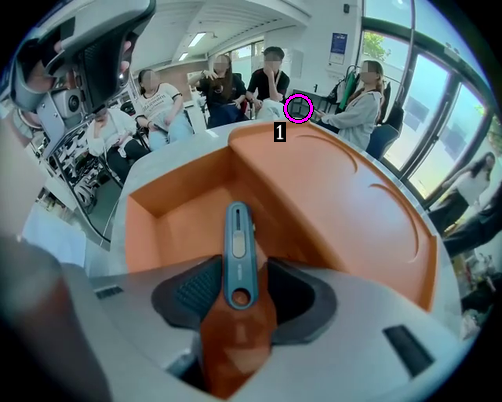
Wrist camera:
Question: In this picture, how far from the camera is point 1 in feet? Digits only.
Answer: 5.9

